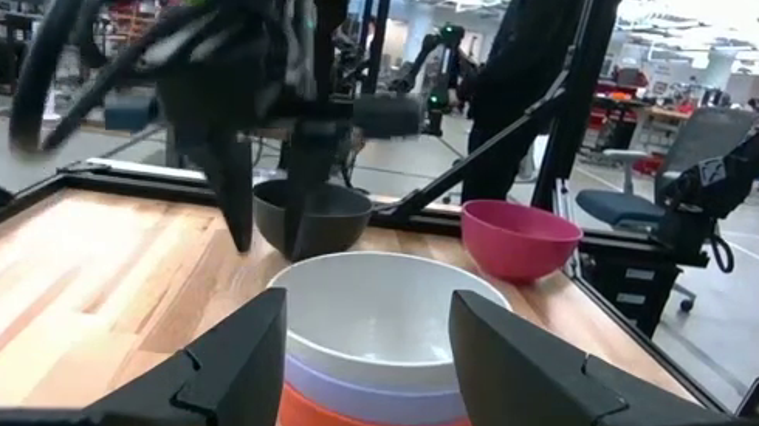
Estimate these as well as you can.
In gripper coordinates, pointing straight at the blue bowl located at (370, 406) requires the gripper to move down.
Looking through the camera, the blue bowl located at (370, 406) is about 25.5 centimetres away.
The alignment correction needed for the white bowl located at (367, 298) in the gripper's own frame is 1.5 centimetres right and 11.8 centimetres down.
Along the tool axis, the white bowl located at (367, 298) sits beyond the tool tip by 23.1 centimetres.
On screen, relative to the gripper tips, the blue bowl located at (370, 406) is lower.
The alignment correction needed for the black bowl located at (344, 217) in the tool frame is 0.2 centimetres right and 12.2 centimetres down.
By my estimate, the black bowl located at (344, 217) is 55.1 centimetres from the camera.
